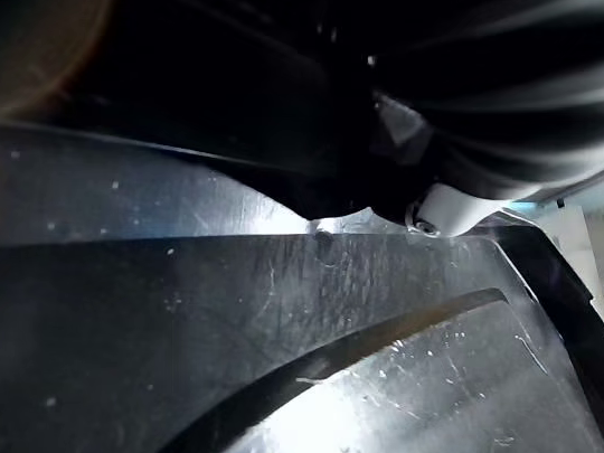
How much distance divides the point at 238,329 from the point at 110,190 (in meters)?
0.042

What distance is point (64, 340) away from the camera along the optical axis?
62 mm

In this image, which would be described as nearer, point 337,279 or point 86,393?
point 86,393

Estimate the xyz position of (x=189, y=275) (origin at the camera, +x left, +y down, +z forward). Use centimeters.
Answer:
(2.6, 1.1, 7.9)

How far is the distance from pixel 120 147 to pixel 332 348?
7.4 centimetres

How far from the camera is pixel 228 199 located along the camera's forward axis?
91 mm

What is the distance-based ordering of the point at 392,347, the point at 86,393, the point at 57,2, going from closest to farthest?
the point at 86,393
the point at 57,2
the point at 392,347

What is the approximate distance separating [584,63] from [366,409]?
0.088 metres

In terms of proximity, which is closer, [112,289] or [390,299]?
[112,289]

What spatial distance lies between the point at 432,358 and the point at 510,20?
0.313 ft

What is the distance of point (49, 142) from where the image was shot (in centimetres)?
7.3

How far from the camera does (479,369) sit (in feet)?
0.402

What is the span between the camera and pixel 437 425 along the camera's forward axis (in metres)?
0.099

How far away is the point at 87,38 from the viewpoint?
0.082 meters

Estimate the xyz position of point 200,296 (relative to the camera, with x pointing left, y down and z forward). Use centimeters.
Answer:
(2.4, 1.6, 7.8)

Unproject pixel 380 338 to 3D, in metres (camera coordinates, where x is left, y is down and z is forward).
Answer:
(-0.024, 0.035, 0.103)

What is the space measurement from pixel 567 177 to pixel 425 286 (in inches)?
2.47

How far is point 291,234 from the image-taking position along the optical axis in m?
0.100

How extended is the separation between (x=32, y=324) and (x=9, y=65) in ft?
0.177

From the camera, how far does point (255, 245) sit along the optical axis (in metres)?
0.092

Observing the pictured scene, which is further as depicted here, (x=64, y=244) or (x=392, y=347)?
(x=392, y=347)

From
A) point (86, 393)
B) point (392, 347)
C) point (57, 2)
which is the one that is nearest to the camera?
point (86, 393)

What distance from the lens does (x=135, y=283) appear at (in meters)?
0.072
